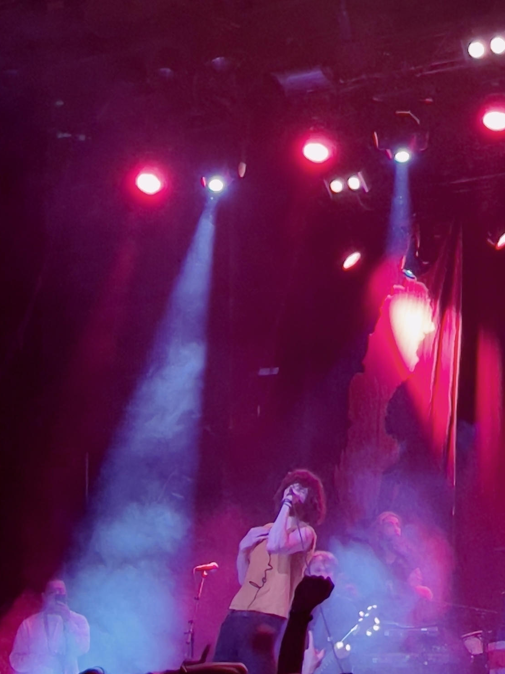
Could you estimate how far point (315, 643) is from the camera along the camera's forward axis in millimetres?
9577

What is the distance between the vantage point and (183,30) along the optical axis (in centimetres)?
838

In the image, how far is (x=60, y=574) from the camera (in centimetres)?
1068

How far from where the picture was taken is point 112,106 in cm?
978

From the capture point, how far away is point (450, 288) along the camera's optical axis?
10647mm

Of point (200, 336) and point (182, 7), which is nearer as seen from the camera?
point (182, 7)

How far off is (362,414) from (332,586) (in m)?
7.67

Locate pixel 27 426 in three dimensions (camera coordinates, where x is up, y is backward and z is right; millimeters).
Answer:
(-902, -10905, -2262)

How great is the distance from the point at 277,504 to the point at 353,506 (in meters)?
0.75

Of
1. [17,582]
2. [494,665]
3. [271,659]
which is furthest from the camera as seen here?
[17,582]

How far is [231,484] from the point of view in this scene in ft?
35.5

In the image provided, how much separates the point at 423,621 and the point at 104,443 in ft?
12.1

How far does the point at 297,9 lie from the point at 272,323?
144 inches

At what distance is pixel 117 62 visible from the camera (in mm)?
9069

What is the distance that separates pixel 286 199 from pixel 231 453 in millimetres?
2596

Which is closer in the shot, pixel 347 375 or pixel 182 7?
pixel 182 7

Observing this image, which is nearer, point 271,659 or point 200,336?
point 271,659

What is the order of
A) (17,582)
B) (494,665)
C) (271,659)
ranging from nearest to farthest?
1. (271,659)
2. (494,665)
3. (17,582)

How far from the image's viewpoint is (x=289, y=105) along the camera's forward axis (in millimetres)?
9410

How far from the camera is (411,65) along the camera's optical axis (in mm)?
8527

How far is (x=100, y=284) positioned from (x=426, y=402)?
11.4ft

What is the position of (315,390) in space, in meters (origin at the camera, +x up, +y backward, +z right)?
(-0.54, -10.93, 0.63)

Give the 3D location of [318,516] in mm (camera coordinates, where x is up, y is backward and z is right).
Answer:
(-1220, -7266, 446)
